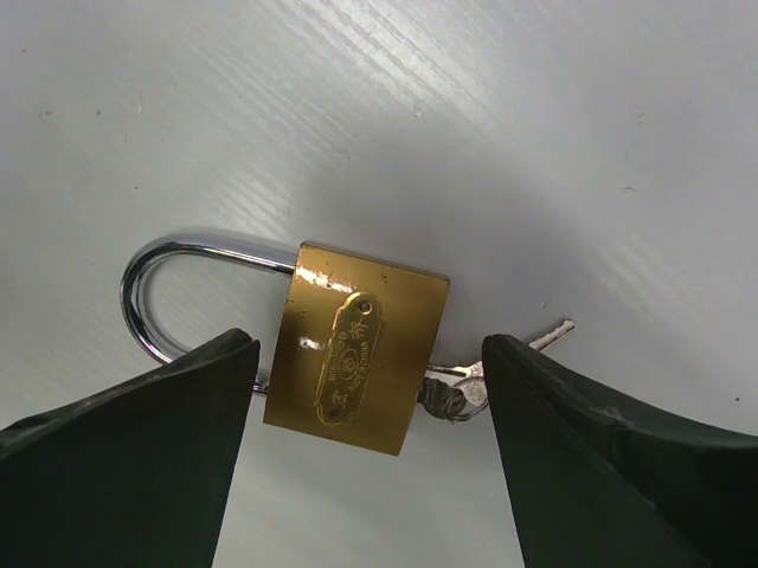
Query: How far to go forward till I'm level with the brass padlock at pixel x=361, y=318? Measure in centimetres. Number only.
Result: 0.6
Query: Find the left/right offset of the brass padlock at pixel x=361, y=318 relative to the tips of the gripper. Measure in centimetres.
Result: 0.2 to the left
